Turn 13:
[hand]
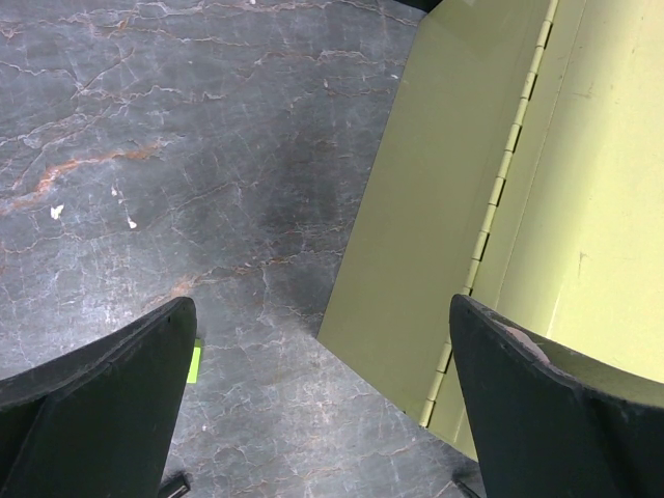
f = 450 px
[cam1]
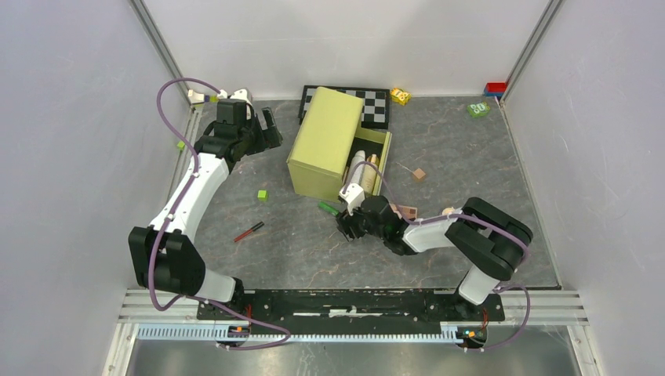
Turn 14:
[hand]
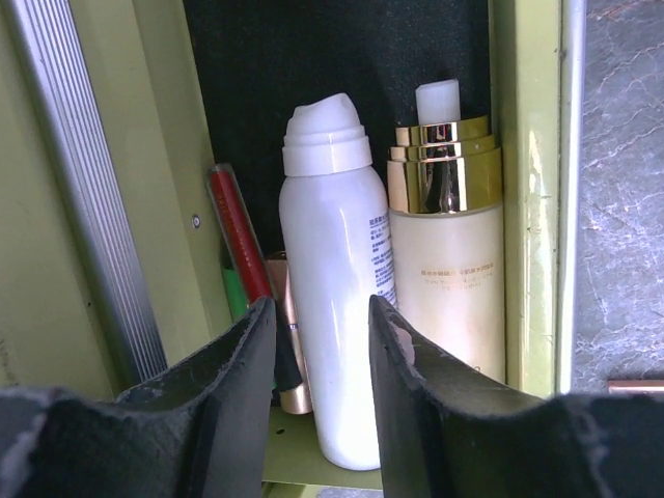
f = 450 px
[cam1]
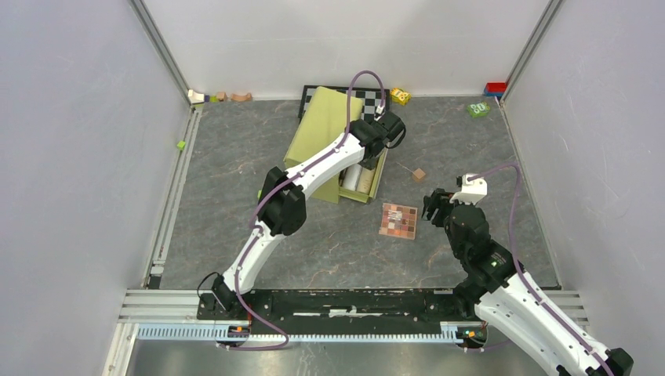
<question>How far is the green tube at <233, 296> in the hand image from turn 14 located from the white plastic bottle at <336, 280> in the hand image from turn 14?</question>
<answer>It comes to 6.1 cm.</answer>
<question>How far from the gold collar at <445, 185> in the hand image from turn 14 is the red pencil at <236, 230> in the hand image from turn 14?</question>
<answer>I'd say 9.4 cm.</answer>
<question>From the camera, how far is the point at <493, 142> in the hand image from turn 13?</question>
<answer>Estimated at 20.8 cm.</answer>
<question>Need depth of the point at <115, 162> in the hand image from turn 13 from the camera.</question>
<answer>Approximately 30.6 cm.</answer>
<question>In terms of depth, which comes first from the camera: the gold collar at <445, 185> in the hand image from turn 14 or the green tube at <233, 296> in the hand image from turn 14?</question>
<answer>The closer one is the gold collar.</answer>
